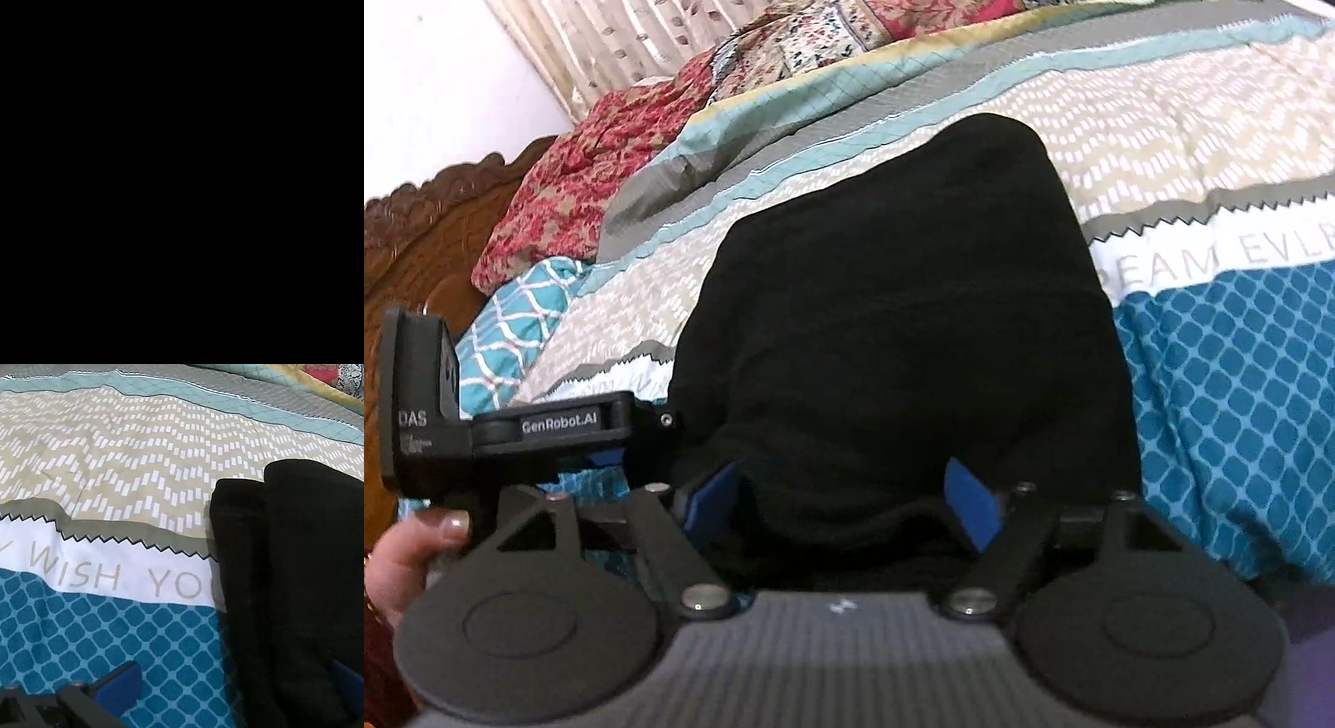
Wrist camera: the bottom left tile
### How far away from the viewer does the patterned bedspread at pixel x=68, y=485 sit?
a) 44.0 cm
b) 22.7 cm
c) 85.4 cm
b

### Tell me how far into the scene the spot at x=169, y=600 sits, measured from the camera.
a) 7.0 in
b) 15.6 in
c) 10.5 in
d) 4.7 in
a

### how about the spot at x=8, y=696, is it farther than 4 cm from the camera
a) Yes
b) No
a

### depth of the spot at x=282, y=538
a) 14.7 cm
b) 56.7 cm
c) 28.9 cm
a

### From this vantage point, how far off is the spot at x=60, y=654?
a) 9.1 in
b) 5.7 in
b

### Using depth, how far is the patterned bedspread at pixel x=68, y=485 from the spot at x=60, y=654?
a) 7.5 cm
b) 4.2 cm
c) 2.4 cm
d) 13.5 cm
d

